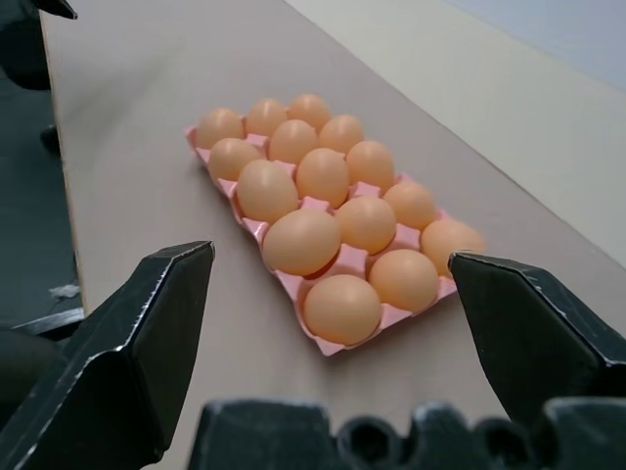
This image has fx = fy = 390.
<question>Quick sanity check: the point at (296, 331) more than 60 centimetres out from the camera? (yes/no)</question>
<answer>No</answer>
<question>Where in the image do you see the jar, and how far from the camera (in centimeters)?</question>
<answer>I don't see the jar anywhere in the frame.</answer>
<question>how far away is the table seen at (148, 148) from the camera in this shot
I need it in centimeters.</question>
<answer>About 35 centimetres</answer>
<question>What's the depth to the egg carton seen at (255, 228)? I need it in centimeters.</question>
<answer>About 25 centimetres</answer>
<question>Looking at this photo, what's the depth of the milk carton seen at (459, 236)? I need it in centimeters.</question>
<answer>I don't see the milk carton anywhere in the frame.</answer>
